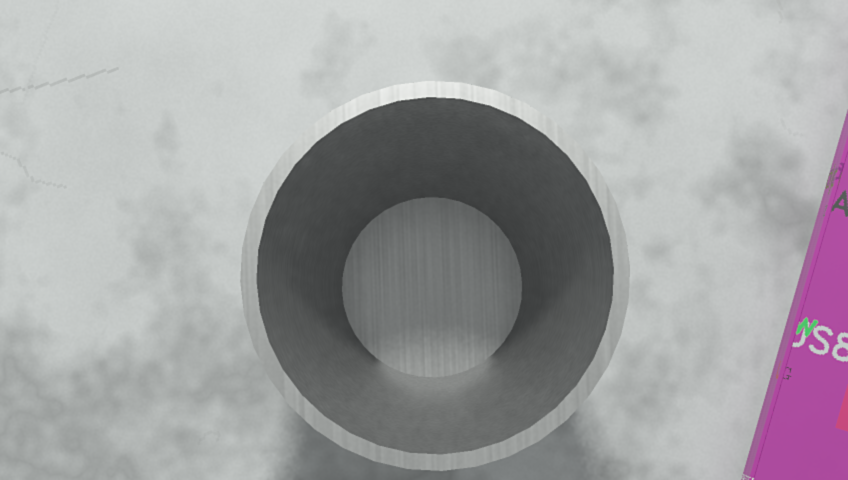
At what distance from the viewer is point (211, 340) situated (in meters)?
0.40

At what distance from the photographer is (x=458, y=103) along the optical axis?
0.30 m

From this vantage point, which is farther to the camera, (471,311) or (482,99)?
(471,311)

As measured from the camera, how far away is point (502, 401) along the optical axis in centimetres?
33.6

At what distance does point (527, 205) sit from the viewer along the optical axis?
357 mm

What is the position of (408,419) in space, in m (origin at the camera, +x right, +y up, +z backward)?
(-0.003, -0.037, -0.333)

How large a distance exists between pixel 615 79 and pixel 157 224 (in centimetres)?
12.1

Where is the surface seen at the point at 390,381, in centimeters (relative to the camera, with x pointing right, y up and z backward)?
(-0.8, -3.3, -37.7)

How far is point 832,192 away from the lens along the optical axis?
39.4cm

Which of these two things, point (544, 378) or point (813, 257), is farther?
point (813, 257)

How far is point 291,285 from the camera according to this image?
1.094ft

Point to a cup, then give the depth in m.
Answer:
(435, 275), 0.400 m

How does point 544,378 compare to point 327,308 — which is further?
point 327,308

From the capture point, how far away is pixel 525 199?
355 millimetres

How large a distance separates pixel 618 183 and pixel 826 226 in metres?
0.05

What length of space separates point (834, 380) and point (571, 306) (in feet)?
0.30

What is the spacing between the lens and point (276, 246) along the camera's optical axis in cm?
31.5

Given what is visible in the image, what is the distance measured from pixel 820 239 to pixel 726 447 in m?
0.06
